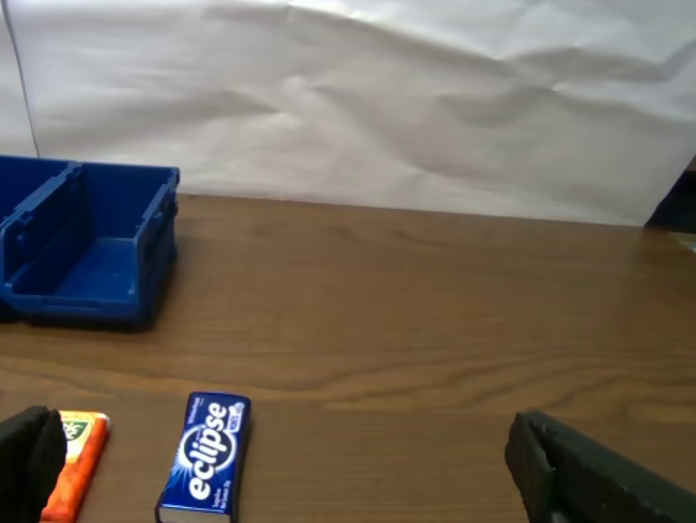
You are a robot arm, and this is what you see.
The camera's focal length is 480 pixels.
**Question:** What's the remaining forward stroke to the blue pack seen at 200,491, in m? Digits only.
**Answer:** 0.080

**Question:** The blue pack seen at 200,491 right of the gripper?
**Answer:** no

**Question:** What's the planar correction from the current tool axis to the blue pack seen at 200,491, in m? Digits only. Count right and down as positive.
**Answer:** [-0.046, 0.136]

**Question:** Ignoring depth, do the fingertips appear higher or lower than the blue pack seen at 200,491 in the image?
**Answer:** higher

